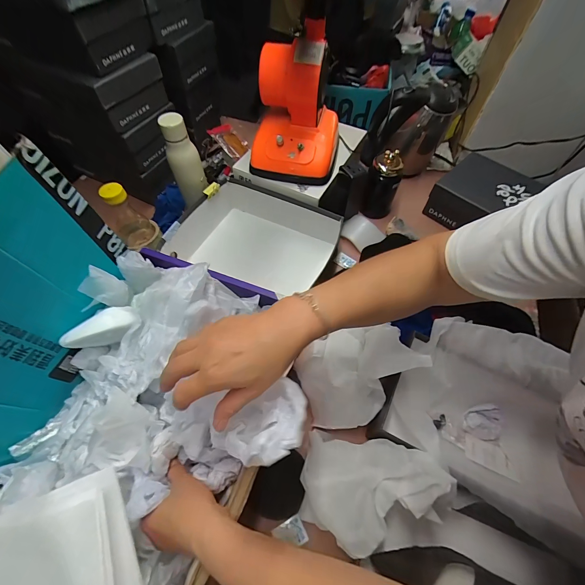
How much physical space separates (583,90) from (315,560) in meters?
1.038

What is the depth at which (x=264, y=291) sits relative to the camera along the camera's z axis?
0.466m

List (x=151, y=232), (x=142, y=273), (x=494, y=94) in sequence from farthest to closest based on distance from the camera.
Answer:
(x=494, y=94) > (x=151, y=232) > (x=142, y=273)

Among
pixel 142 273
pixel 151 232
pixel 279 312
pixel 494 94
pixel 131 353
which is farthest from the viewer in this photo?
pixel 494 94

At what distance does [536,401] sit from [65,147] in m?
1.133

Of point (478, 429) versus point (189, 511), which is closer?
point (189, 511)

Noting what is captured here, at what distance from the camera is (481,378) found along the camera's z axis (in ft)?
1.558

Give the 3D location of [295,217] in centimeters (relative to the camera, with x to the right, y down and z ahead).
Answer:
(0.8, -17.7, 69.4)

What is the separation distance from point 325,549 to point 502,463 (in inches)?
12.07

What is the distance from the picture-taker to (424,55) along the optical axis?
1025mm

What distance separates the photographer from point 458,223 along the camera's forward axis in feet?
2.358

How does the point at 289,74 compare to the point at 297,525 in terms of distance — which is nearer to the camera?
the point at 297,525

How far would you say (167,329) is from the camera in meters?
0.412

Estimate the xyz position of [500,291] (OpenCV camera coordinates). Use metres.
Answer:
(0.203, -0.001, 0.287)

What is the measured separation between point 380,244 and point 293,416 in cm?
53.0

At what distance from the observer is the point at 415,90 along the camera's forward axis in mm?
677

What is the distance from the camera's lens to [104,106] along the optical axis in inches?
21.74

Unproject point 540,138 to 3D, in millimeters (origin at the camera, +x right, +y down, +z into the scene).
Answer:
(626, -389, 744)

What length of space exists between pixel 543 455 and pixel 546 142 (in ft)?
2.420

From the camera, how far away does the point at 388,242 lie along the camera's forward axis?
683 mm

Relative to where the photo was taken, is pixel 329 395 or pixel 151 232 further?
pixel 151 232

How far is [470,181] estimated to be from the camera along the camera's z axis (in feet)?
2.308

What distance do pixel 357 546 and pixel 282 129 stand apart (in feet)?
2.388
